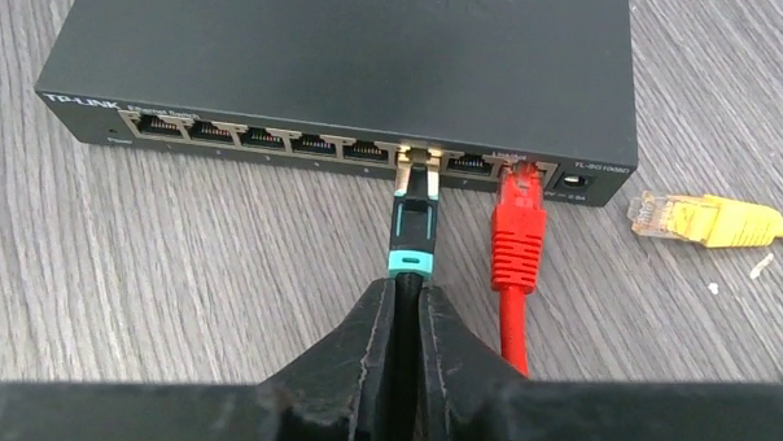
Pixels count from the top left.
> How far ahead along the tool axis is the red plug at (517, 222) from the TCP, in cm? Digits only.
1.4
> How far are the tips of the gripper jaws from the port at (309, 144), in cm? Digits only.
5.0
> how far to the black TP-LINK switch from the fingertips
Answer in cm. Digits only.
7.6
